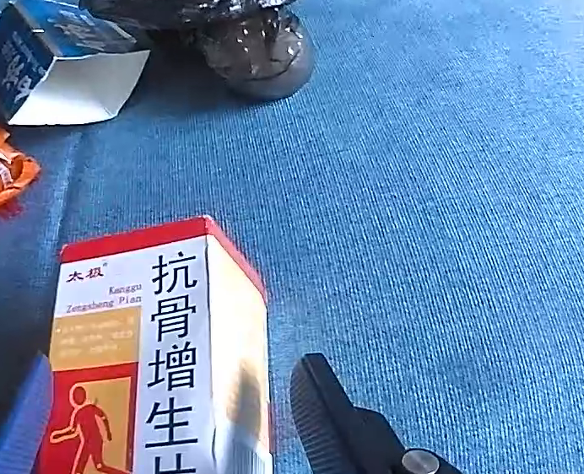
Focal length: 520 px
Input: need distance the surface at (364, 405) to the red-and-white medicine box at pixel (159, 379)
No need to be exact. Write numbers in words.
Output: three inches
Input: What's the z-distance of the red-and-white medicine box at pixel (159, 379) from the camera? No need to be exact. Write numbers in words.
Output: four inches
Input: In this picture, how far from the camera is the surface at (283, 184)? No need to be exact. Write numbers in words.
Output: eight inches
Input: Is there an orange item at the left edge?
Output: Yes, there is.
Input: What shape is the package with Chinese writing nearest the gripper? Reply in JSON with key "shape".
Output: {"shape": "rectangular box"}
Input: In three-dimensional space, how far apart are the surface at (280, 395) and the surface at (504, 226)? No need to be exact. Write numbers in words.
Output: four inches
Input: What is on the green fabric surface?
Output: The fabric surface is actually blue, and it has boxes and other items on it.
